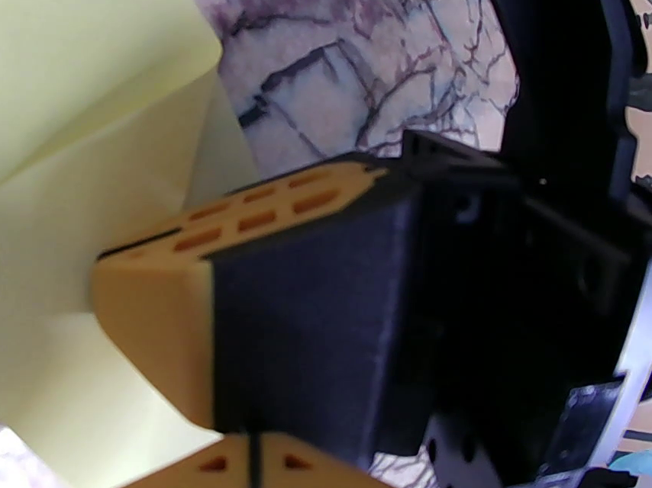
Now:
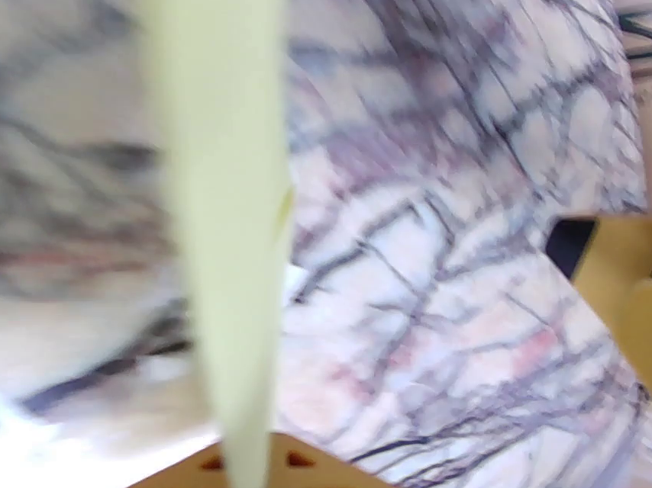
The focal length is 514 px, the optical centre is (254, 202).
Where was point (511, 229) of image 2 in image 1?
[435, 102]
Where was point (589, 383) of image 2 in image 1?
hidden
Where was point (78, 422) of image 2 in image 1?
out of view
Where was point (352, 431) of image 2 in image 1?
hidden
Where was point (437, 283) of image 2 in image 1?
hidden
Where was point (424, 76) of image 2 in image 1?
out of view
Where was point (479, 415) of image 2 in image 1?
hidden
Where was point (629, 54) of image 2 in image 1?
out of view
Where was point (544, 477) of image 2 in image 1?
hidden
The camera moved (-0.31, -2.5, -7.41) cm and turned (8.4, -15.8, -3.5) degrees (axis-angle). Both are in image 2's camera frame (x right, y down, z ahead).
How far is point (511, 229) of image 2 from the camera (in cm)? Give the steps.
In image 1: (435, 102)
Lens distortion: too large to triangulate
Depth: about 28.2 cm
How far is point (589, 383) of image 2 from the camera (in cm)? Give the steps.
In image 1: hidden, so can't triangulate
Depth: about 35.7 cm
